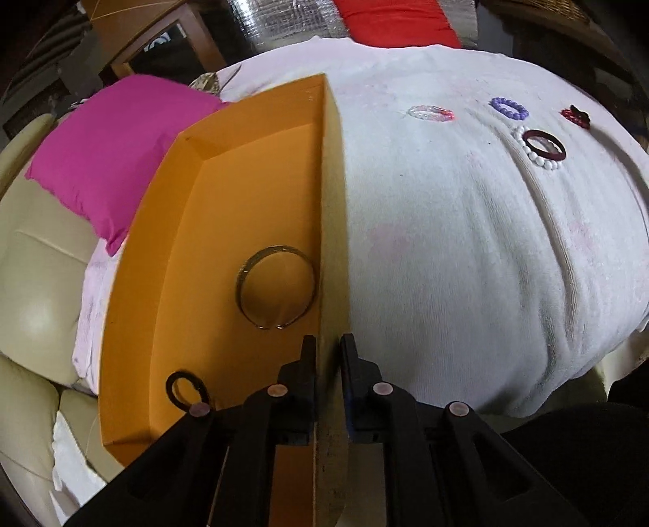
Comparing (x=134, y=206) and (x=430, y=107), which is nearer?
(x=430, y=107)

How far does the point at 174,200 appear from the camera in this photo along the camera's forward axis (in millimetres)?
236

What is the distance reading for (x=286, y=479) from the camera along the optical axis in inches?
4.51

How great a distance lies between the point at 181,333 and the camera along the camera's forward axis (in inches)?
7.26

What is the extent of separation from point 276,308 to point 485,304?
13.8cm

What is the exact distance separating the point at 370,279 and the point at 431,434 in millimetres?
109

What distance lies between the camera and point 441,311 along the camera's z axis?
14.1 cm

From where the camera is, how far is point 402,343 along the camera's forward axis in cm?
14.1

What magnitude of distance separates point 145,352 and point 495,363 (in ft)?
0.922

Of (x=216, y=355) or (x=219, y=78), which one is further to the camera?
(x=219, y=78)

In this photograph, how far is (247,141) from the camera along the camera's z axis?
26.4 cm

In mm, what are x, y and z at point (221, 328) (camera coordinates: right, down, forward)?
(-77, 38, 173)

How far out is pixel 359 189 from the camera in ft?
0.625

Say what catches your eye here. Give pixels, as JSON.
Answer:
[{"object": "orange box", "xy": [335, 203]}, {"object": "pink cushion", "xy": [110, 162]}, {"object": "gold bangle", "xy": [243, 280]}, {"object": "small black ring", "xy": [179, 375]}]

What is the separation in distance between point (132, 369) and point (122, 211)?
0.271m

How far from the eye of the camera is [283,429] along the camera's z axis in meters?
0.067

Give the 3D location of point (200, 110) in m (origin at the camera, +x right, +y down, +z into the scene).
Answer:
(-0.238, -0.321, 0.355)

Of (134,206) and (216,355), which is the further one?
(134,206)
